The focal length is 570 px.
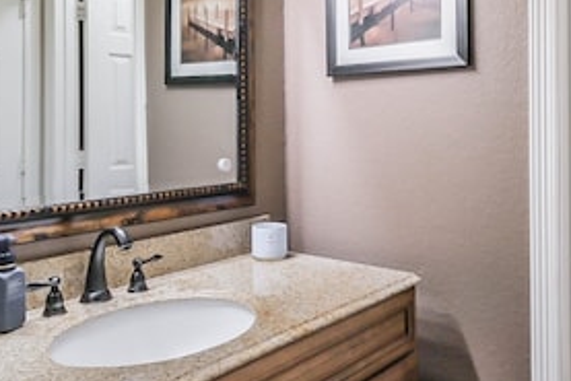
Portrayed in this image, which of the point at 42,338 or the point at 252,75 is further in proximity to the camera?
the point at 252,75

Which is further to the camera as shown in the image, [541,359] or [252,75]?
[252,75]

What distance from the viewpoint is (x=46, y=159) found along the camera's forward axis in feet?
4.40

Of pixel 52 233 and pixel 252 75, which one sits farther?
pixel 252 75

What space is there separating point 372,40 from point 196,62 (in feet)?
1.70

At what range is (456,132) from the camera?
151 cm

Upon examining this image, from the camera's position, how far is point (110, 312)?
1284 mm

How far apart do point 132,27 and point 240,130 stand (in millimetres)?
458

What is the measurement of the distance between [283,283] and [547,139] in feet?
2.40

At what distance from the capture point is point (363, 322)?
132cm

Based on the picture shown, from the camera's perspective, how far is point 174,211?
162 cm

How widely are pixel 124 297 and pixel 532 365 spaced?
3.29ft

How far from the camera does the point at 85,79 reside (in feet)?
4.60

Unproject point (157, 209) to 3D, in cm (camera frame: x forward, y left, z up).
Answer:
(158, 34, -4)

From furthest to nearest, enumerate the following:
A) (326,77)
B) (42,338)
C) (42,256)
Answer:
1. (326,77)
2. (42,256)
3. (42,338)

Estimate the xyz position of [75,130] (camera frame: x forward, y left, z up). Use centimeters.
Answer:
(139, 50, 15)

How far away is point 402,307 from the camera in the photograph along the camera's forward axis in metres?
1.45

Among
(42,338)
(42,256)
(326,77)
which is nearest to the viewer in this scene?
(42,338)

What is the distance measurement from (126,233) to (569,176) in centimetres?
109

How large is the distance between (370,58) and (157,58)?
606mm

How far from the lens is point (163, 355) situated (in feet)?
4.40

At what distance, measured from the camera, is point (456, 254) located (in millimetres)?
1562

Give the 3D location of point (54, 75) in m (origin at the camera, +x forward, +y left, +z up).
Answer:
(1.34, 0.54, 0.28)
